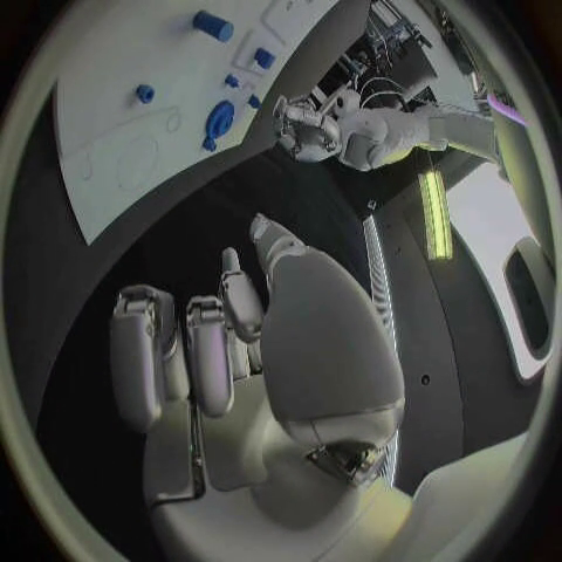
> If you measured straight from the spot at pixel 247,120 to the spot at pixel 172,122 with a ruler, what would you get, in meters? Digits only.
0.224
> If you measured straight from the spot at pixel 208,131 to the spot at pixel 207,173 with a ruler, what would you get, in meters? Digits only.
0.150
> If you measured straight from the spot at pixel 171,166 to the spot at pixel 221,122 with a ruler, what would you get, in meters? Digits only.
0.102
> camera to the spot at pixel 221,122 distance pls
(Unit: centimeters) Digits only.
20.6
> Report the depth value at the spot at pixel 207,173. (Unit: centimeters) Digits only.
34.2
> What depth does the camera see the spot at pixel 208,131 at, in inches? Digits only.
8.1
